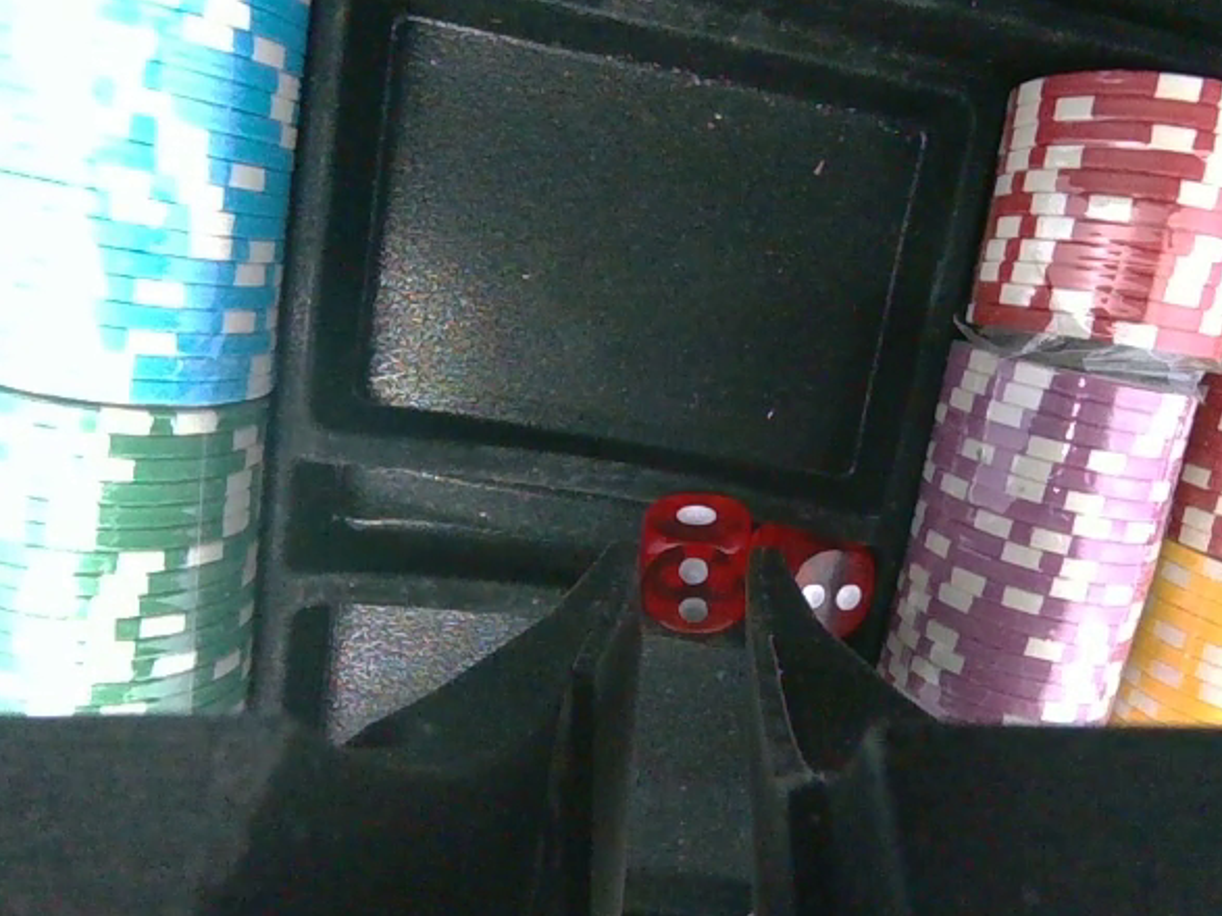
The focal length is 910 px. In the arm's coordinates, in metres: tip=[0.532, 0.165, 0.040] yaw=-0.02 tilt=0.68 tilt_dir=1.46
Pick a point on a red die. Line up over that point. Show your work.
Red die: at (831, 567)
Where the gripper would land: (690, 526)
Offset right in the picture ~ 0.024 m
Offset up in the picture ~ -0.003 m
Picture right, in the arm's axes = (cos(yaw), sin(yaw)) = (cos(-0.02), sin(-0.02)) = (1.000, -0.020)
Picture up, in the arm's axes = (-sin(yaw), cos(yaw)) = (0.020, 1.000)
Move = offset right * picture right + offset up * picture up = 0.024 * (1.000, -0.020) + (-0.003) * (0.020, 1.000) = (0.024, -0.003) m
New position = tip + move = (0.532, 0.165) + (0.024, -0.003) = (0.556, 0.162) m
Length of the move = sqrt(0.024**2 + (-0.003)**2) = 0.024 m
Already lined up (within 0.02 m)? 0.024 >= 0.02, so no
